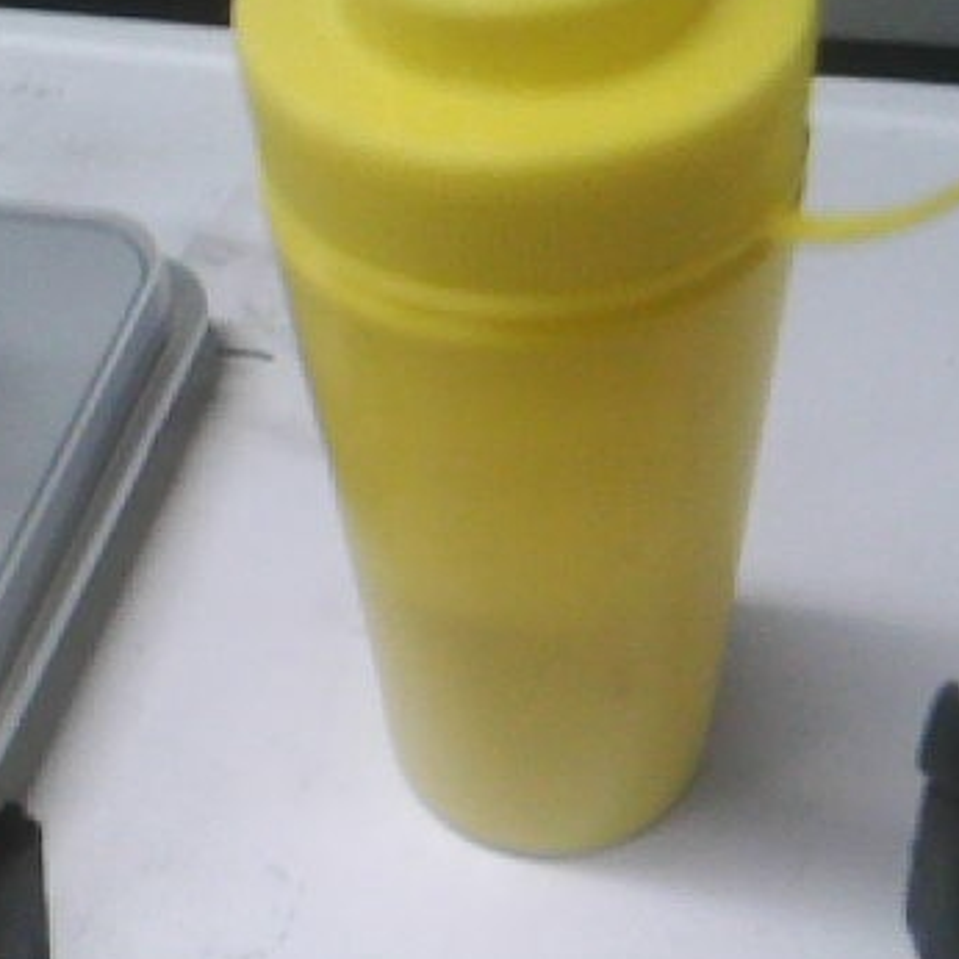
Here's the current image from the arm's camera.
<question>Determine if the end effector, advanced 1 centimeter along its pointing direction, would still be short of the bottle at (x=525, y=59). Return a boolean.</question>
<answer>true</answer>
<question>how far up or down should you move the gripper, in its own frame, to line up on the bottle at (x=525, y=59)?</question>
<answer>up by 2.5 inches</answer>
